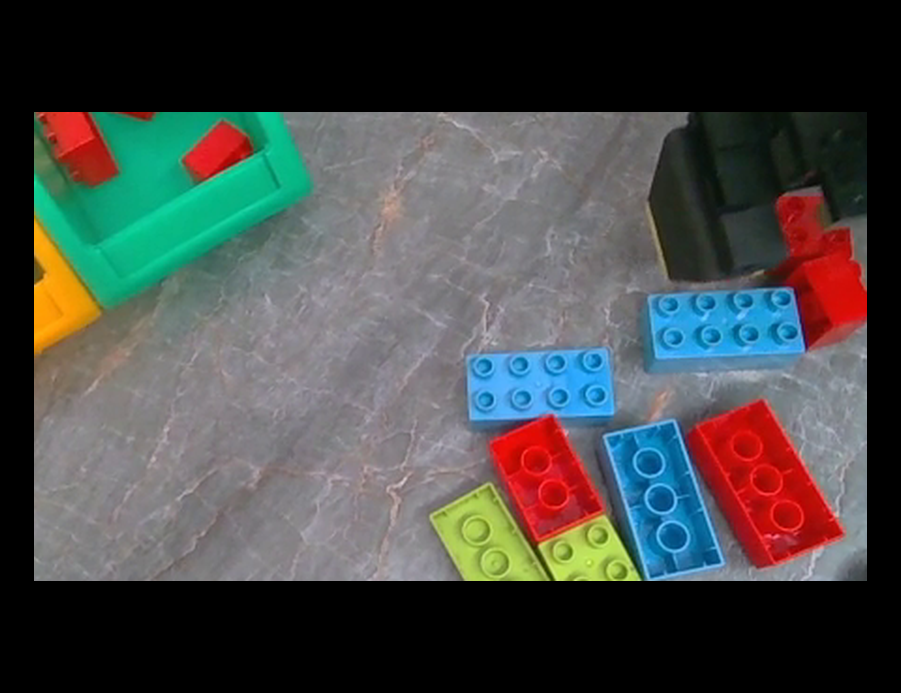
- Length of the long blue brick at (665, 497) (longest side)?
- ~0.064 metres.
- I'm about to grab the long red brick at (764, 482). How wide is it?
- ~0.037 metres.
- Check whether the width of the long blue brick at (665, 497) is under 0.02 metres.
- No.
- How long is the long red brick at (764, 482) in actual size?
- ~0.065 metres.
